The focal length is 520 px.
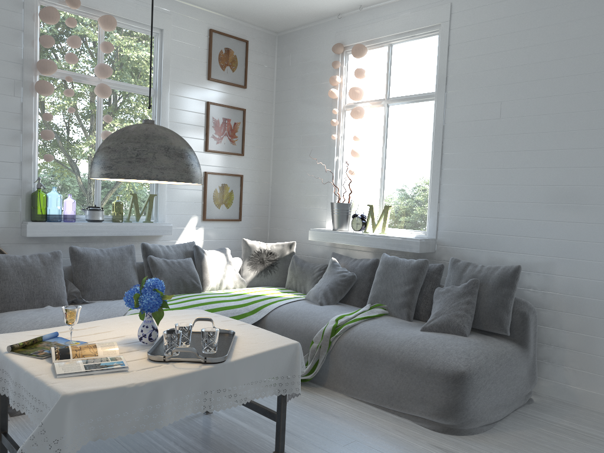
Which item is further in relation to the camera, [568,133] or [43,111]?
[43,111]

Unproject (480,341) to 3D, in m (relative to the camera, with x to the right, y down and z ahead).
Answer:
(1.36, 0.80, 3.98)

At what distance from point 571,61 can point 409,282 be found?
2.24 metres

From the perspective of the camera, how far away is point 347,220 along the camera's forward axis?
5718 mm

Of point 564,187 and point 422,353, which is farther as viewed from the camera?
point 564,187

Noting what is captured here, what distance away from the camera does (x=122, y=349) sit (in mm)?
2724

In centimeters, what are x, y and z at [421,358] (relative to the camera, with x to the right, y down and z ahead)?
(85, 88, 373)

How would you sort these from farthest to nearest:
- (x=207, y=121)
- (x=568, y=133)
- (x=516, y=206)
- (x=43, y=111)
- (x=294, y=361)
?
(x=207, y=121), (x=43, y=111), (x=516, y=206), (x=568, y=133), (x=294, y=361)

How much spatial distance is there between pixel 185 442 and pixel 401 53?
429 centimetres

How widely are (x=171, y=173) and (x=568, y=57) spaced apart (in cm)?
346

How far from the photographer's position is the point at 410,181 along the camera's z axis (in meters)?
5.43

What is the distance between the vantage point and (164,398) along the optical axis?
230 centimetres

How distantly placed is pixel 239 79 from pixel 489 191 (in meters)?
3.32

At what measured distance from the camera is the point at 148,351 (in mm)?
2600

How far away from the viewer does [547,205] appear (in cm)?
439

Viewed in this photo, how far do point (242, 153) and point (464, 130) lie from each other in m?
2.77

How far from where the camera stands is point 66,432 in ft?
6.66

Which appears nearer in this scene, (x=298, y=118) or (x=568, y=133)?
(x=568, y=133)

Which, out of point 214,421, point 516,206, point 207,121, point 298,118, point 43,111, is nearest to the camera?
point 214,421

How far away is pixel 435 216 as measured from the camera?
16.9 ft

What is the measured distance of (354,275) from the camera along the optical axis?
202 inches

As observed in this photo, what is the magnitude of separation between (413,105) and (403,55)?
0.56m

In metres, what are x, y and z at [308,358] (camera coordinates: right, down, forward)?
(0.05, 1.00, 4.29)
